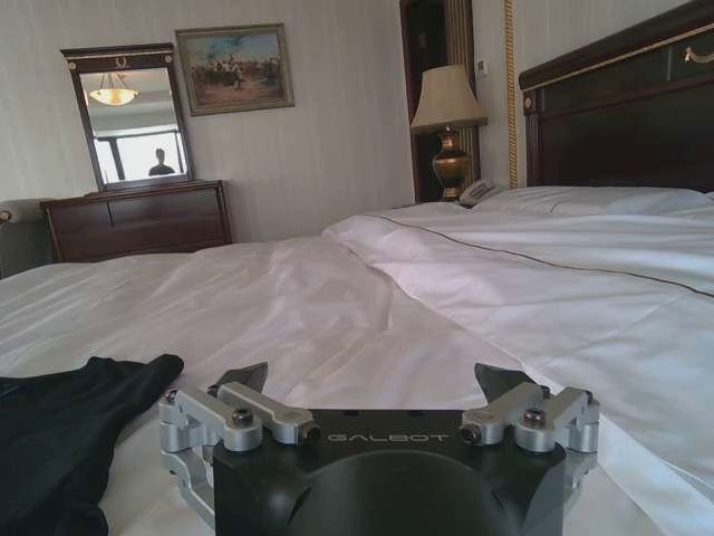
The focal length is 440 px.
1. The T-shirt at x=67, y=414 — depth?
around 18.8 in
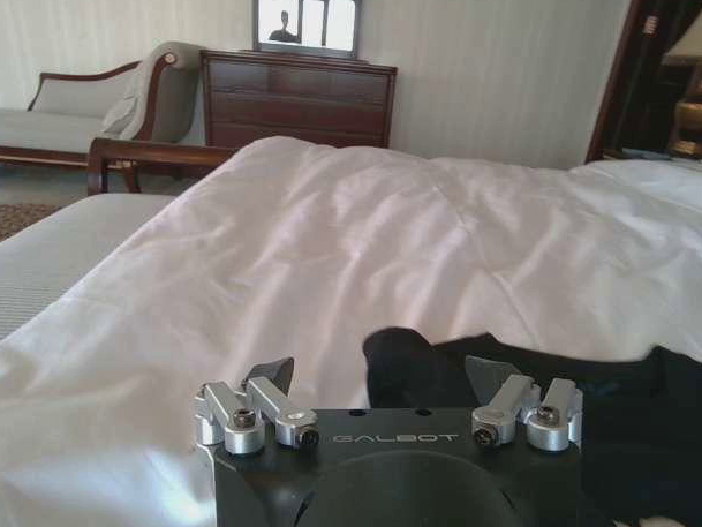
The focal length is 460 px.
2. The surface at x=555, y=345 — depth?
around 17.4 in
